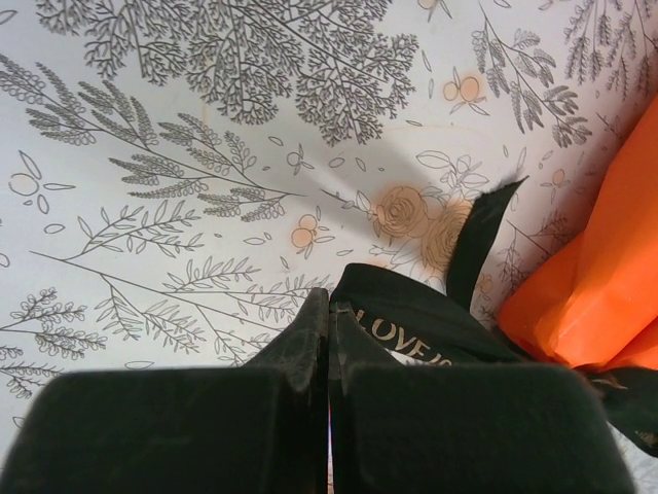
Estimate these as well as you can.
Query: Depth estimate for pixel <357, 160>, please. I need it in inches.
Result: Maybe 7.3 in.
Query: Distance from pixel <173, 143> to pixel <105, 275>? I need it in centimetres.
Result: Looks like 6.0 cm.
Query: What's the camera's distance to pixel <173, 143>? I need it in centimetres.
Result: About 15.3 cm from the camera.
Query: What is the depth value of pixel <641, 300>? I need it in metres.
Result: Approximately 0.219 m.
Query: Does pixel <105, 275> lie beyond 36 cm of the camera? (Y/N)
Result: N.
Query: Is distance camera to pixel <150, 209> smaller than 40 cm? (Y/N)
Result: Y.
